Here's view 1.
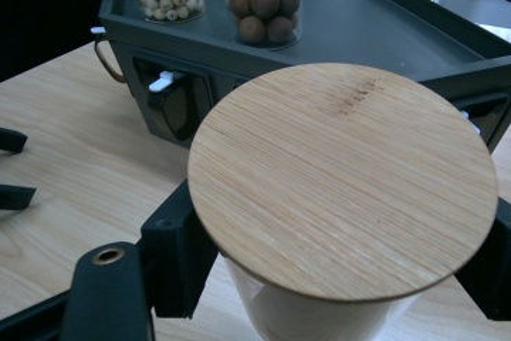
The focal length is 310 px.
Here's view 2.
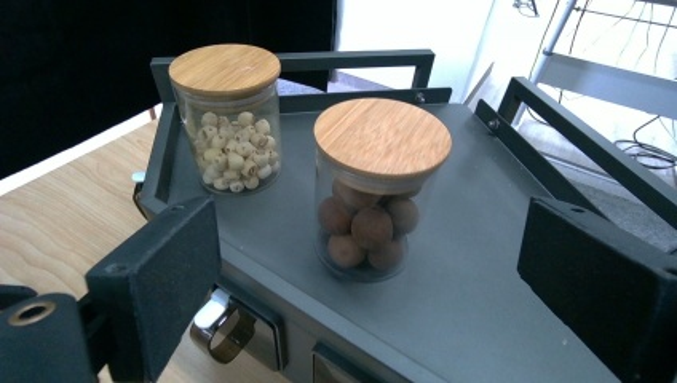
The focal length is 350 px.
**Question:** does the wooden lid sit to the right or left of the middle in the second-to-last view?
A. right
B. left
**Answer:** A.

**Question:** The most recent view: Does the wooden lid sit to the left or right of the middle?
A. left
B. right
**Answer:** A.

